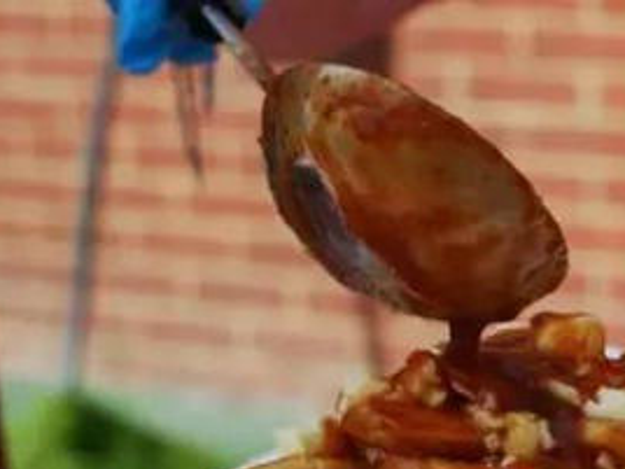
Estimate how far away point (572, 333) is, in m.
0.90
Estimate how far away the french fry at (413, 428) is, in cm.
85.9
